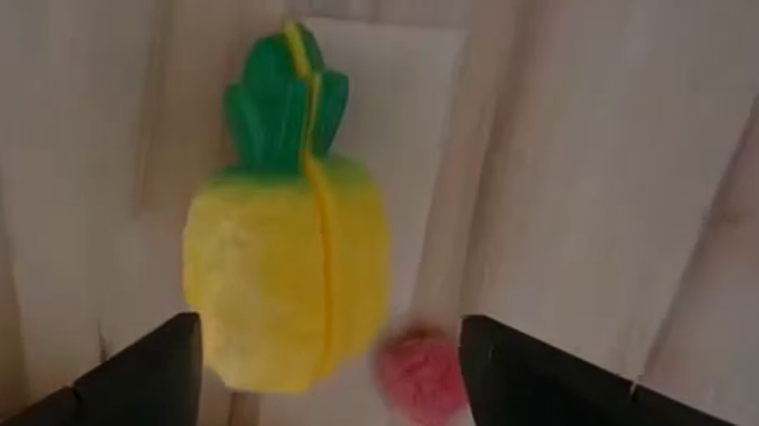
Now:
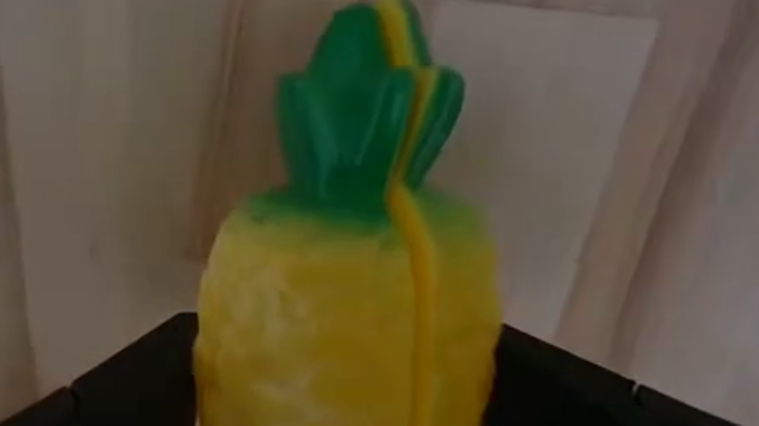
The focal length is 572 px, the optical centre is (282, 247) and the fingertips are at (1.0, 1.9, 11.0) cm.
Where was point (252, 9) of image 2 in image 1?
[169, 34]
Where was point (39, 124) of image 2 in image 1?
[18, 125]
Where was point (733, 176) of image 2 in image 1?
[533, 146]
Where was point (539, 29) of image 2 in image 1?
[379, 36]
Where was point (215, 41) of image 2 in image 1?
[144, 59]
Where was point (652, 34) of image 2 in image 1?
[461, 41]
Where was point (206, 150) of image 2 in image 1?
[143, 140]
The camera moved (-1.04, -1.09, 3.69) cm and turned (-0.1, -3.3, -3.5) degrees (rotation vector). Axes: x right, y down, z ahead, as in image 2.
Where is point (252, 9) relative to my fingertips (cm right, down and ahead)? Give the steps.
In image 1: (169, 34)
Lens distortion: small
Corrected for the turn = (169, 34) rotated by (0.1, 3.3, 3.5) degrees = (216, 29)
Shift in x = 216 - 252 = -36 px
Pixels from centre = 216 - 282 = -66 px
Depth = (focal length * move right - pixels from centre * move ahead) / shift = (572 * (-1.04) - (-66) * 3.69) / (-36) = (-594.88 - (-243.54)) / (-36) = -351.34 / (-36) = 9.8 cm
Right of the camera = (x - centre x) * depth / focal length = (252 - 282) * 9.8 / 572 = -0.5 cm
Down from the camera = (y - centre y) * depth / focal length = (9 - 247) * 9.8 / 572 = -4.1 cm
Offset = (right, down, depth) - fingertips = (-0.5, -4.1, 9.8) - (1.0, 1.9, 11.0) = (-1.5, -6.0, -1.2) cm
Between the fingers? no
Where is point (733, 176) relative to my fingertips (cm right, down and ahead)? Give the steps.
In image 1: (533, 146)
Lens distortion: small
Corrected for the turn = (533, 146) rotated by (0.1, 3.3, 3.5) degrees = (579, 159)
Shift in x = 579 - 733 = -154 px
Pixels from centre = 579 - 282 = 297 px
Depth = (focal length * move right - pixels from centre * move ahead) / shift = (572 * (-1.04) - 297 * 3.69) / (-154) = (-594.88 - 1095.93) / (-154) = -1690.81 / (-154) = 11.0 cm
Right of the camera = (x - centre x) * depth / focal length = (733 - 282) * 11.0 / 572 = 8.7 cm
Down from the camera = (y - centre y) * depth / focal length = (176 - 247) * 11.0 / 572 = -1.4 cm
Offset = (right, down, depth) - fingertips = (8.7, -1.4, 11.0) - (1.0, 1.9, 11.0) = (7.7, -3.3, 0.0) cm
Between the fingers? no
